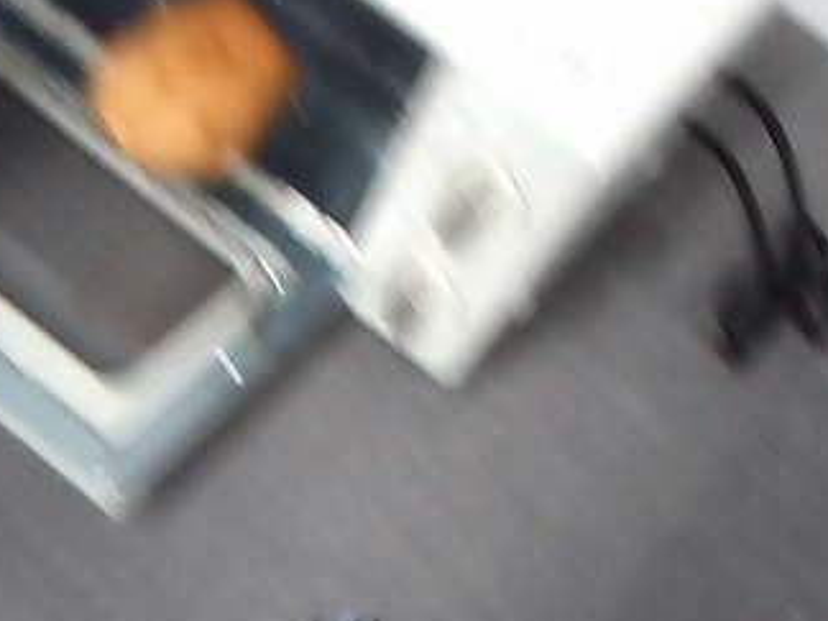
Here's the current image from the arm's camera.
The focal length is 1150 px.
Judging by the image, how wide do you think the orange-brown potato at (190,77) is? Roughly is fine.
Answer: 8 centimeters
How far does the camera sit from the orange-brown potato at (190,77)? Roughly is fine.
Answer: 45 centimeters
